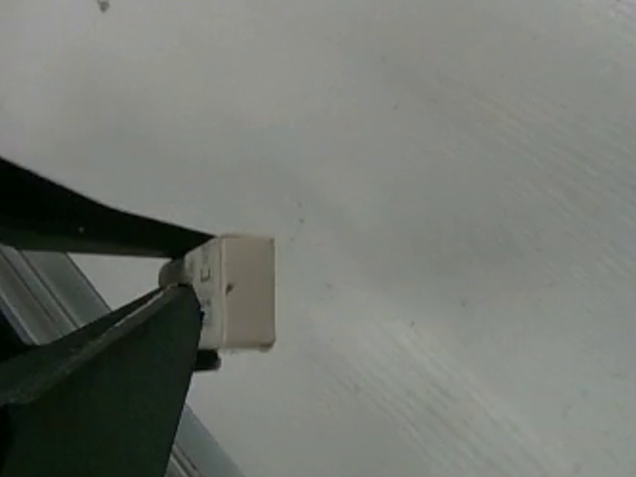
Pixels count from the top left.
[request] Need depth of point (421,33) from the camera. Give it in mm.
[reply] Looks like 330 mm.
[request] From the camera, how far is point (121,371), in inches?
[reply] Roughly 4.7 in from the viewpoint.
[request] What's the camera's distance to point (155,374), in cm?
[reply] Looks like 13.5 cm.
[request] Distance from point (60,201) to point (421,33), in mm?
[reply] Somewhere around 188 mm.
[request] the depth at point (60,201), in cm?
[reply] Roughly 20.4 cm.
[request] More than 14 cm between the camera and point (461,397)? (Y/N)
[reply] Y.
